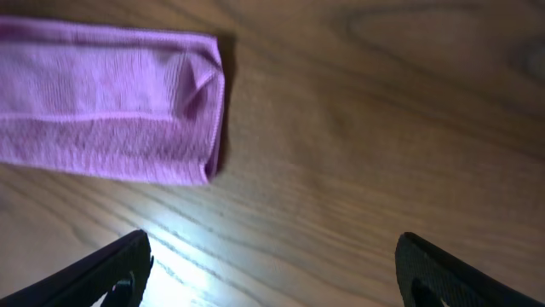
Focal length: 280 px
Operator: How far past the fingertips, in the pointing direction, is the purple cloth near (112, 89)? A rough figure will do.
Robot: Approximately 16 centimeters.
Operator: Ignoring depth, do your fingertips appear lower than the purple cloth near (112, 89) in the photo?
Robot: Yes.
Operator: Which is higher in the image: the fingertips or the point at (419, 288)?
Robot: In the image, the fingertips appear higher than the point at (419, 288).
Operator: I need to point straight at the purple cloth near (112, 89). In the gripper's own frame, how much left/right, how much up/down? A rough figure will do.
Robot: The gripper should go 13 centimeters left and 2 centimeters up.
